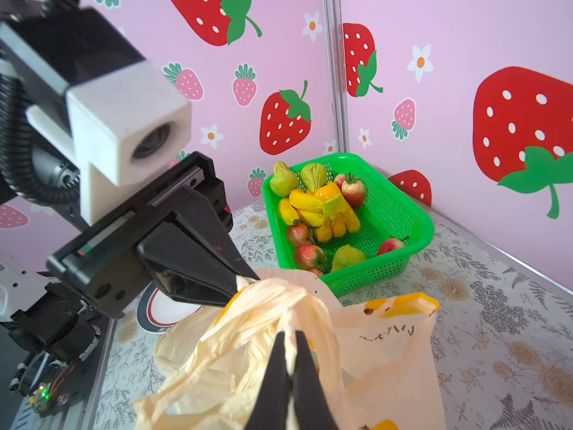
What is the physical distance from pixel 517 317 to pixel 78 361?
733 mm

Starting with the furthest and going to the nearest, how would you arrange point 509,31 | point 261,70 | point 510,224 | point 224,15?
point 261,70
point 224,15
point 510,224
point 509,31

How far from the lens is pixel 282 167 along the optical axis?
613 millimetres

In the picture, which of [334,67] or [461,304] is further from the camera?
[334,67]

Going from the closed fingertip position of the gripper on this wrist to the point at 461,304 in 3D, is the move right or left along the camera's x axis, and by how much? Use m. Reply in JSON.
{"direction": "right", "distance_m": 0.278}

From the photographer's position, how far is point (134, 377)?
41.4cm

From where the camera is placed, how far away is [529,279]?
0.38 m

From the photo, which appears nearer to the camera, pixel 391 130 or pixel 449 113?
pixel 449 113

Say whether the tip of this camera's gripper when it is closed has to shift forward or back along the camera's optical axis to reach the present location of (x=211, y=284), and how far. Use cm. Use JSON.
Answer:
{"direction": "forward", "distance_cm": 3.7}

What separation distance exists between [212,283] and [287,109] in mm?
680

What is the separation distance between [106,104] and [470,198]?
58.9 cm

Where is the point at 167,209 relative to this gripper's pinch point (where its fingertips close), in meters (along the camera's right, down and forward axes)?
(-0.068, -0.051, 0.042)

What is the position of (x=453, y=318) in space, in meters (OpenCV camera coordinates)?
(0.258, 0.149, 0.368)

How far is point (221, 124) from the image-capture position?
67.2 centimetres

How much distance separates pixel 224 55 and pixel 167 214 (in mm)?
607

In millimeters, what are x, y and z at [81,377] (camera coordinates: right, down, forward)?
(-356, 263, 430)

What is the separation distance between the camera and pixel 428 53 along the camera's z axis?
0.45 m

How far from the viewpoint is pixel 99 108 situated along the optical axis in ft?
0.23

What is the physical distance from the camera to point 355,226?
492 millimetres

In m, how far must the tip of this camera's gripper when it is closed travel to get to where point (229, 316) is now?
0.03

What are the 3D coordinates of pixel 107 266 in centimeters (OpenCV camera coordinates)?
(-8.6, 2.3, 11.7)

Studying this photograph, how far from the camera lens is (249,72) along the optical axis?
63.8 centimetres

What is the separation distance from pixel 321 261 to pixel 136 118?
0.41m

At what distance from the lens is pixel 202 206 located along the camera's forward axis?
0.14 metres

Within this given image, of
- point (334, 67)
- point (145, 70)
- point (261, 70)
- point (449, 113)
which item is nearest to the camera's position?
point (145, 70)

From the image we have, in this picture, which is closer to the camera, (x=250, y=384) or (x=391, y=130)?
(x=250, y=384)

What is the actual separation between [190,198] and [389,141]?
2.032 feet
